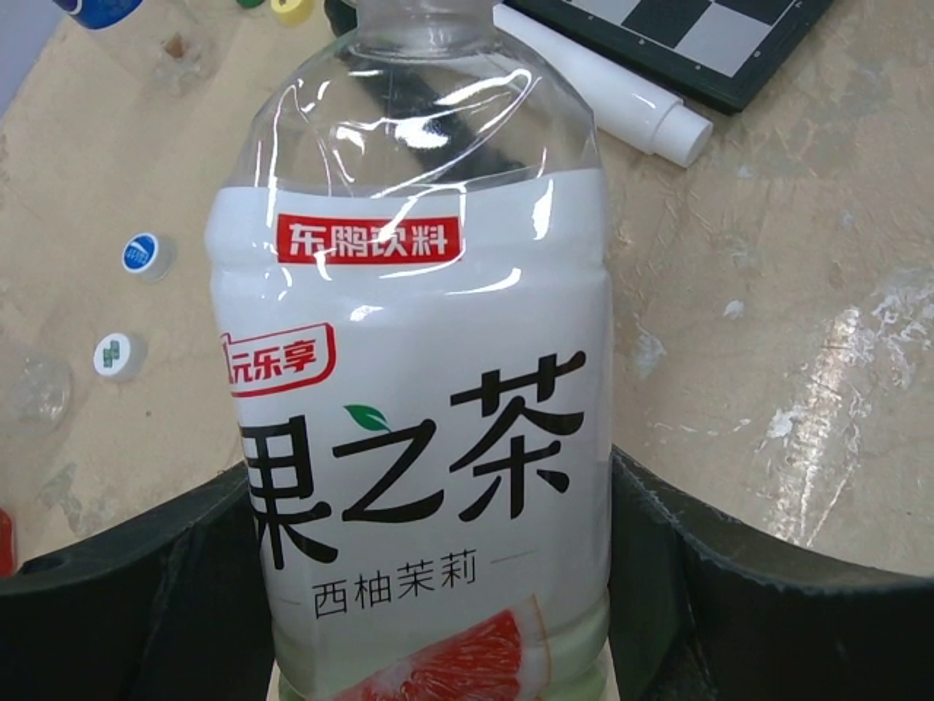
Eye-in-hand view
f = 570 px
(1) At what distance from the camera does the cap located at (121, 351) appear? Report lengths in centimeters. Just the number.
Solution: 35.9
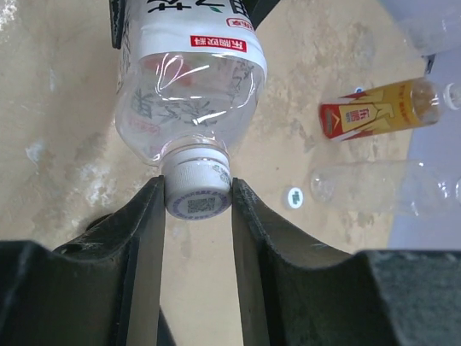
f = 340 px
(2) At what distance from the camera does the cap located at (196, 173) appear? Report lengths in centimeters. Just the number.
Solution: 14.0
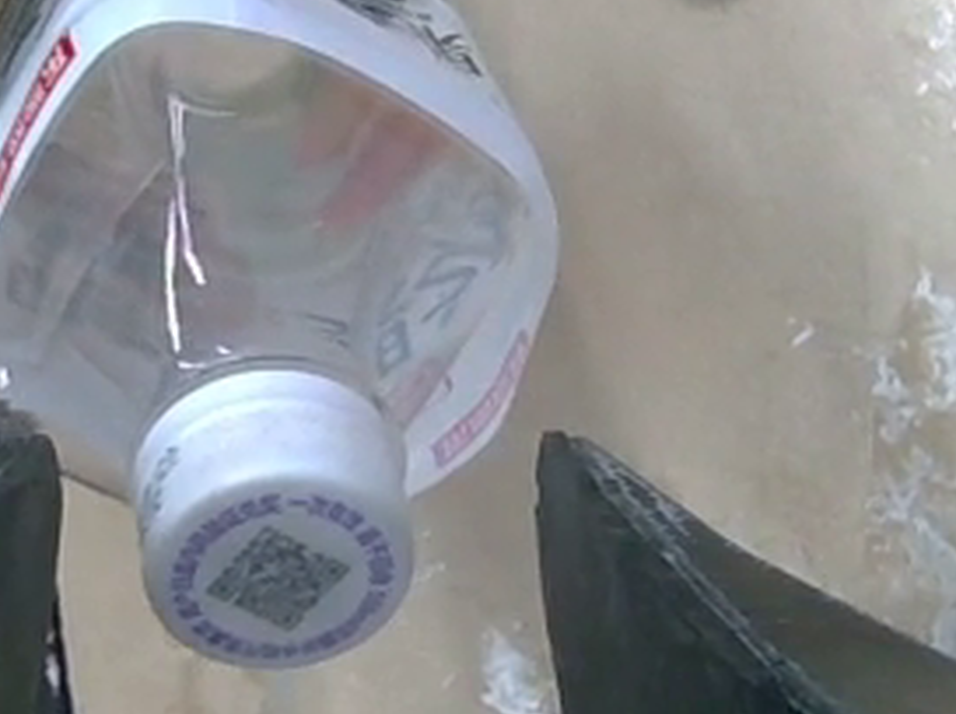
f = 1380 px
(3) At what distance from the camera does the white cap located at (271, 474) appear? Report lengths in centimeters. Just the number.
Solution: 14.1
